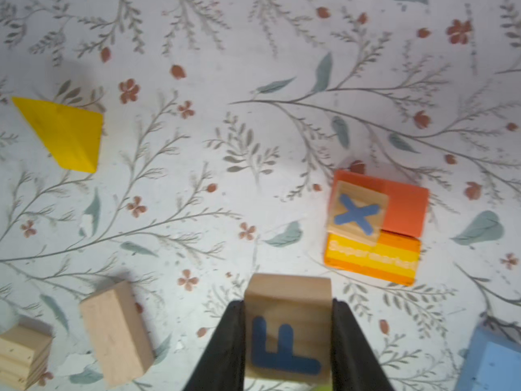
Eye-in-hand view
Q1. Which horizontal direction in the camera image points from the tan block at column 117, row 332 toward the striped orange-yellow block at column 372, row 260: right or left?
A1. right

Q2. Which direction should the tan block at column 117, row 332 be nudged, right or left, to bring it sideways toward the striped orange-yellow block at column 372, row 260 in the picture?
A2. right

Q3. If the wrist turned the camera away from the tower, would it be turning right or left?
A3. left

Q4. A scanner reads this picture one horizontal line at a time, beginning with the top line. Which of the orange block at column 405, row 205 or the tan block at column 117, row 332 does it reach first?
A4. the orange block

Q5. Should a rope on the orange block at column 405, row 205 be pulled leftwards to centre it in the frame?
A5. yes

